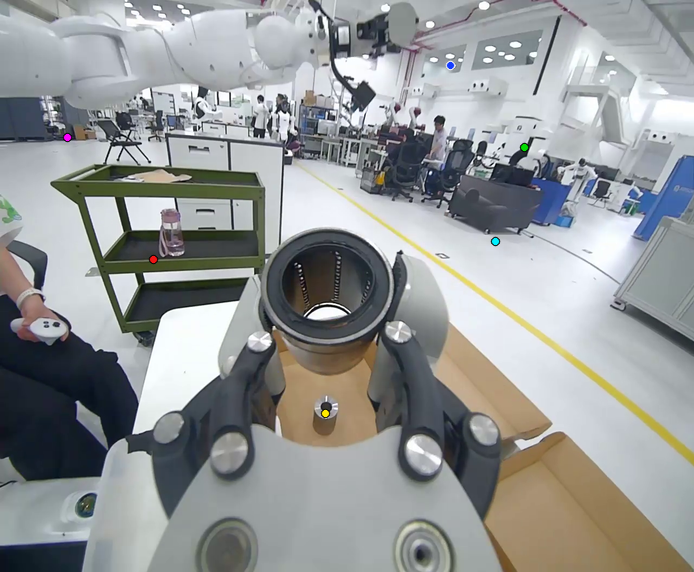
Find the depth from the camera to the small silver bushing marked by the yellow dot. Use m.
0.39 m

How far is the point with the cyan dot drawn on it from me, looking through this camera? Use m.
2.74 m

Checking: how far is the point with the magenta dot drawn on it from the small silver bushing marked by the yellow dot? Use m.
6.97 m

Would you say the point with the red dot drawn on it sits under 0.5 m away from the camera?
no

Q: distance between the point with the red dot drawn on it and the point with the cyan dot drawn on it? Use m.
3.02 m

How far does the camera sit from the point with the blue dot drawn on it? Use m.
4.94 m

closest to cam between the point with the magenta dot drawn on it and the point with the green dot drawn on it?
the point with the green dot drawn on it

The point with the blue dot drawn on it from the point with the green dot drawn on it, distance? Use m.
3.76 m

